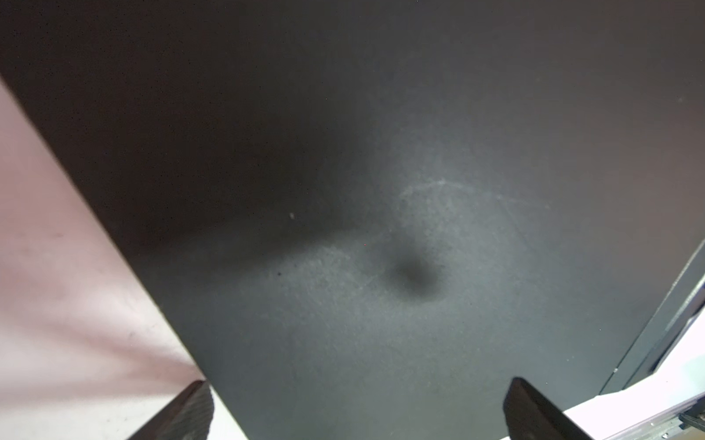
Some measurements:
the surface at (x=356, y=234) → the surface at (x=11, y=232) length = 3.0 inches
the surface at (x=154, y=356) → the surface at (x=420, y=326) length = 3.6 inches
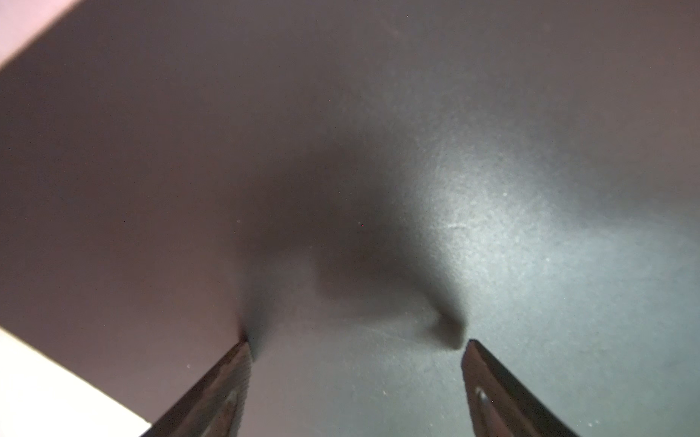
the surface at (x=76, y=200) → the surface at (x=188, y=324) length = 1.9 inches
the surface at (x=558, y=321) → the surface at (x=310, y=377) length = 3.9 inches
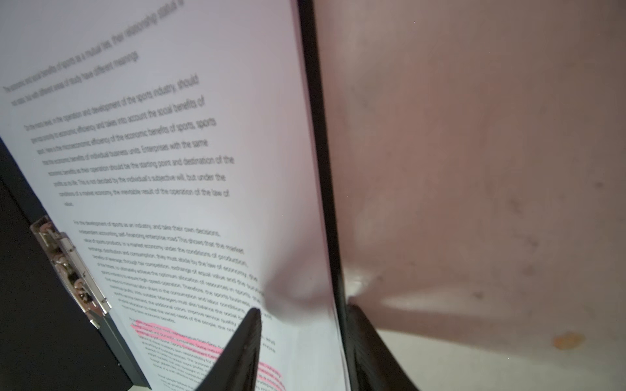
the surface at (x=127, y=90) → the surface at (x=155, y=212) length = 2.0 inches
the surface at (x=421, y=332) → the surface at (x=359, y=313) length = 1.0 inches
